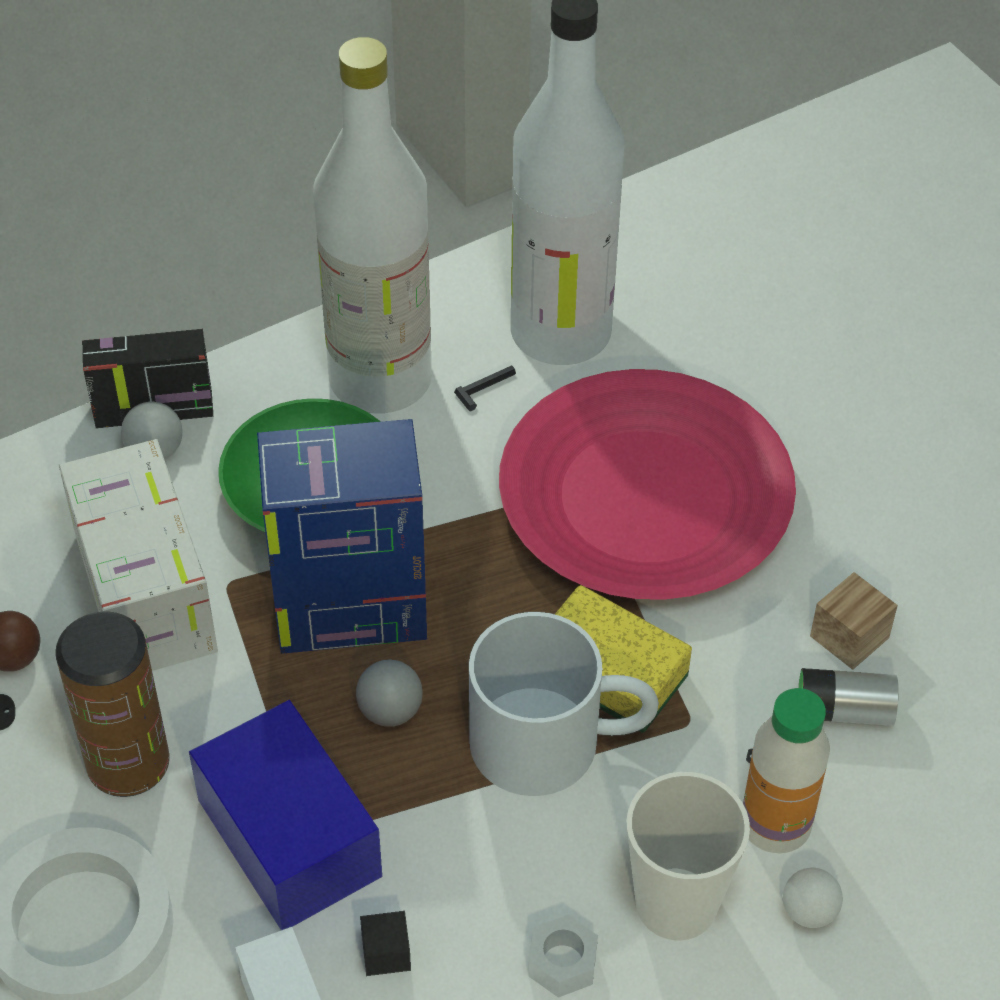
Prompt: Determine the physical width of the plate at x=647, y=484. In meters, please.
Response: 0.21

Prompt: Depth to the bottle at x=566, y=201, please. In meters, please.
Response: 1.47

